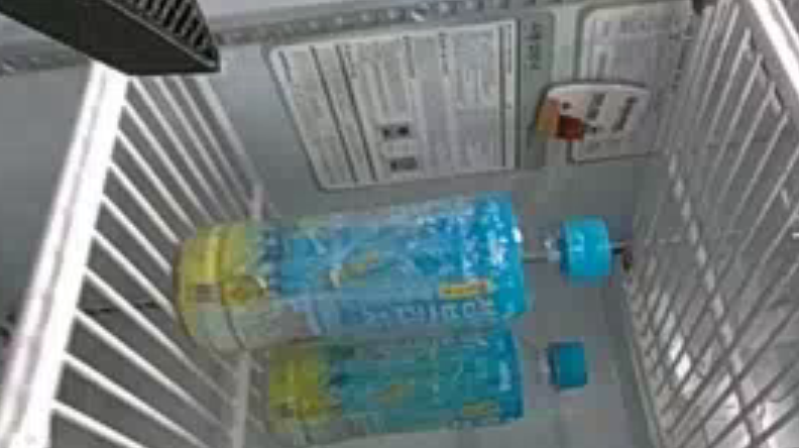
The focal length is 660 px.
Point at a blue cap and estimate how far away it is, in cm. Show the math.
Pixel: (585, 237)
Opposite edges: (585, 219), (585, 283)
Apparent size = 283 - 219 = 64 px
Real size ≈ 3.1 cm
Depth = focal length · real size / apparent size = 660 · 3.1 / 64 = 32.0 cm
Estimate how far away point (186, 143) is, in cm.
34.9
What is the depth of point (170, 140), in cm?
32.7
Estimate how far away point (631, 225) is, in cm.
55.7
